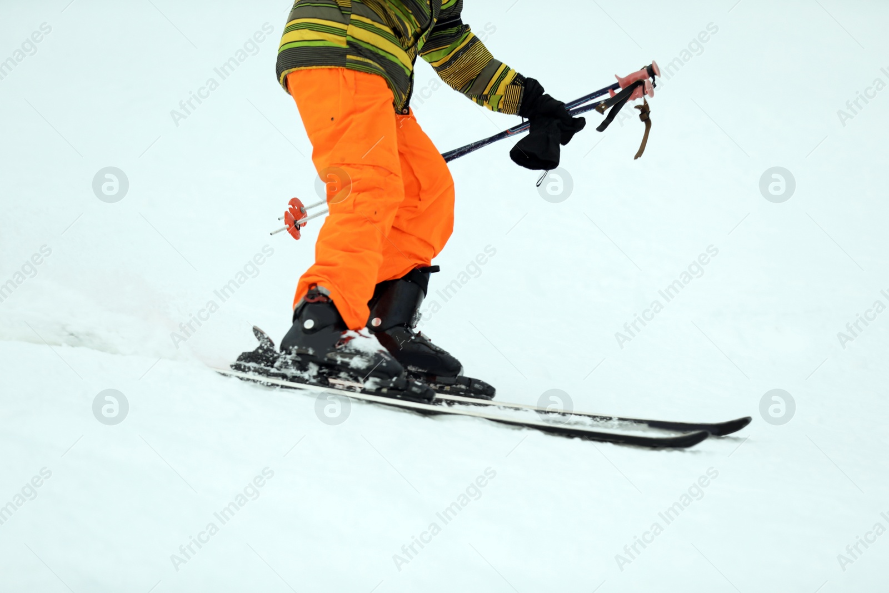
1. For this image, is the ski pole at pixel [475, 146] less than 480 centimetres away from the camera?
yes
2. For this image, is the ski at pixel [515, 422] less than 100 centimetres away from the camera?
no
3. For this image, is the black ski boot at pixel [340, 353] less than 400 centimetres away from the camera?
yes
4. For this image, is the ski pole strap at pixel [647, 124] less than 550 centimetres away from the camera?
yes
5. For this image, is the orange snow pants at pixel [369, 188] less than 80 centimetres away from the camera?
no
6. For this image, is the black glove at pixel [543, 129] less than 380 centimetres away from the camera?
yes
